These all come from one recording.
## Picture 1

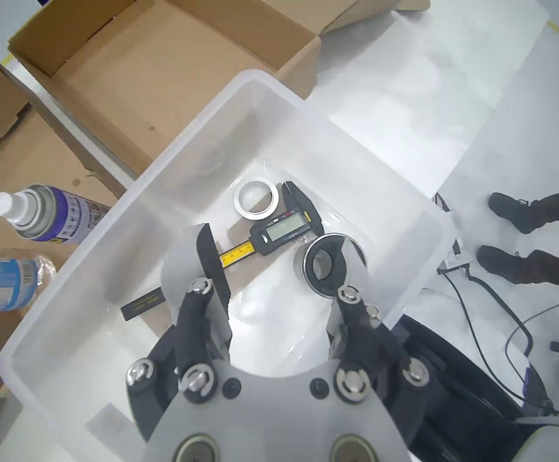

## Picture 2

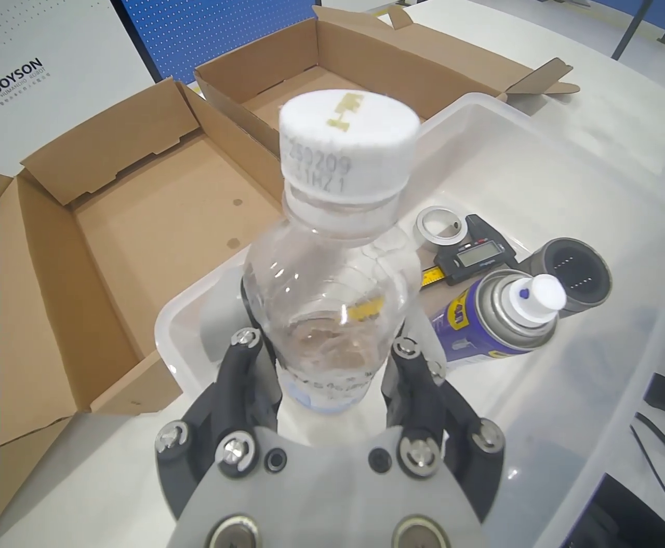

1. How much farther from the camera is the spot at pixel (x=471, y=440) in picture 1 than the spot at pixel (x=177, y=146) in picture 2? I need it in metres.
0.114 m.
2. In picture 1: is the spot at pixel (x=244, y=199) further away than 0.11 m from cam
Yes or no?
Yes.
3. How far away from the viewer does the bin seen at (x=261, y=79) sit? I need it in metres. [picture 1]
0.153 m.
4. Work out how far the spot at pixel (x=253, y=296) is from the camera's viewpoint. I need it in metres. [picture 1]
0.226 m.
